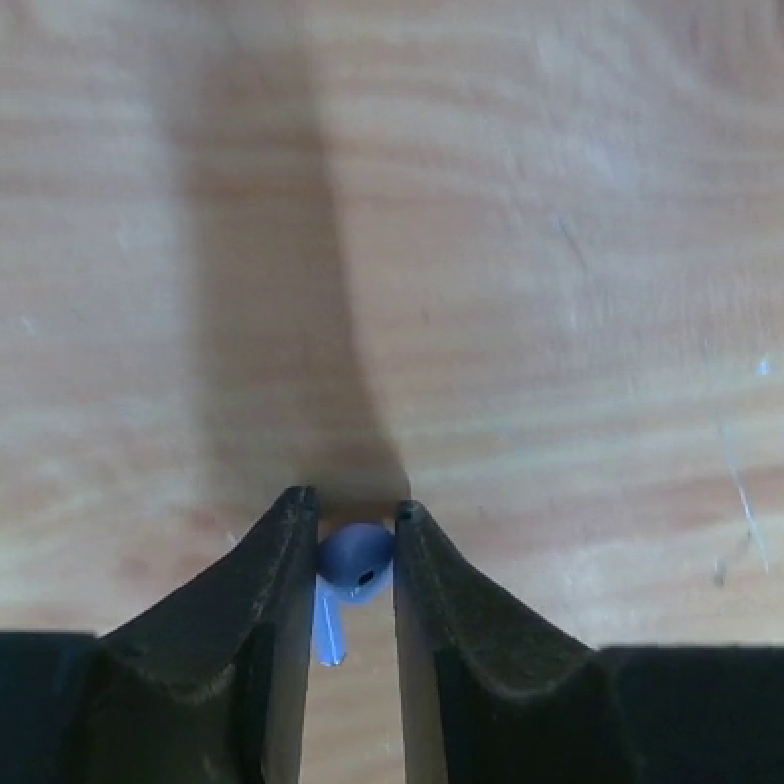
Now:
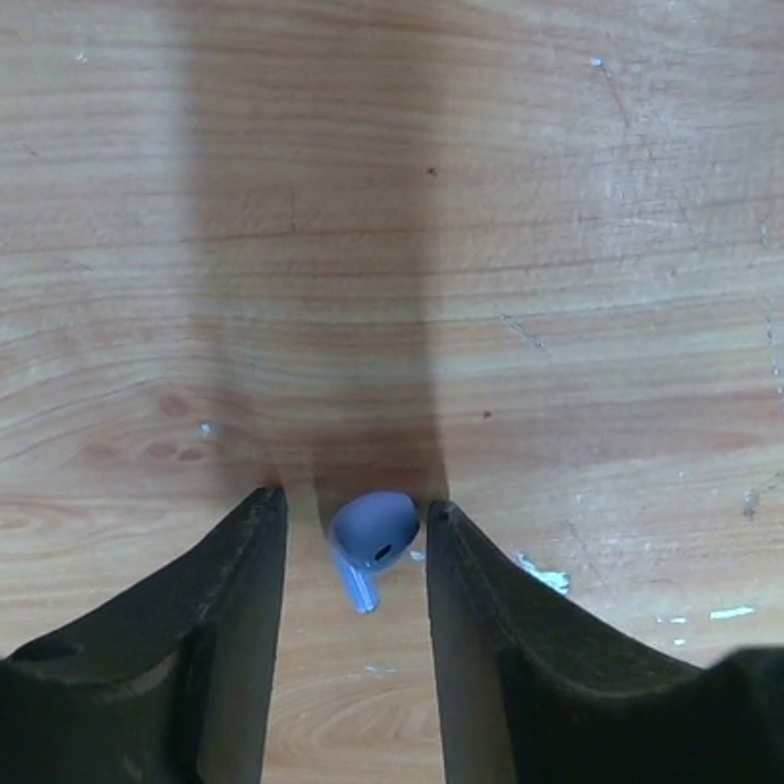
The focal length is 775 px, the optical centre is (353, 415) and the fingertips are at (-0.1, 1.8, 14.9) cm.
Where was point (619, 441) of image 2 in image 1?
[599, 526]
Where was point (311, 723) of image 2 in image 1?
out of view
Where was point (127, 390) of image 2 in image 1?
[160, 510]
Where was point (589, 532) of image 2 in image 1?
[579, 605]
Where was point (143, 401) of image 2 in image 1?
[174, 519]
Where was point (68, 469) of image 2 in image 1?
[105, 582]
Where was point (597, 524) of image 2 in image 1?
[585, 598]
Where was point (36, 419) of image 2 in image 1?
[76, 541]
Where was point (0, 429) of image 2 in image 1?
[44, 551]
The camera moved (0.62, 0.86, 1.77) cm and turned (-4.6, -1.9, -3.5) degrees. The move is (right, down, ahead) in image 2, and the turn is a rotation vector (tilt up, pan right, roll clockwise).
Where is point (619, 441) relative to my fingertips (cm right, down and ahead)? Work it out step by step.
Match in image 1: (599, 526)
Lens distortion: small
With the camera's turn undone = (599, 526) rotated by (4.6, 1.9, 3.5) degrees = (620, 480)
Shift in y = 480 - 441 = 39 px
Pixels from centre = 480 - 415 = 65 px
Depth = (focal length · move down - pixels from centre · move ahead) / shift = (775 · 0.86 - 65 · 1.77) / 39 = (666.5 - 115.05) / 39 = 551.45 / 39 = 14.1 cm
Right of the camera = (x - centre x) · depth / focal length = (619 - 353) · 14.1 / 775 = 4.8 cm
Down from the camera = (y - centre y) · depth / focal length = (441 - 415) · 14.1 / 775 = 0.5 cm
Offset = (right, down, depth) - fingertips = (4.8, 0.5, 14.1) - (-0.1, 1.8, 14.9) = (4.9, -1.3, -0.8) cm
Would the fingertips close on that exact spot? maybe
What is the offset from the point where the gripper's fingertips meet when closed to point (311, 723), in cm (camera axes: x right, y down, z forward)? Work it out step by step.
Match in image 1: out of view, so can't triangulate
Estimated depth ≈ 19.7 cm
Right of the camera = (x - centre x) · depth / focal length = (311 - 353) · 19.7 / 775 = -1.1 cm
Down from the camera = (y - centre y) · depth / focal length = (723 - 415) · 19.7 / 775 = 7.8 cm
Offset = (right, down, depth) - fingertips = (-1.1, 7.8, 19.7) - (-0.1, 1.8, 14.9) = (-1.0, 6.0, 4.8) cm
Would the fingertips close on that exact spot? no
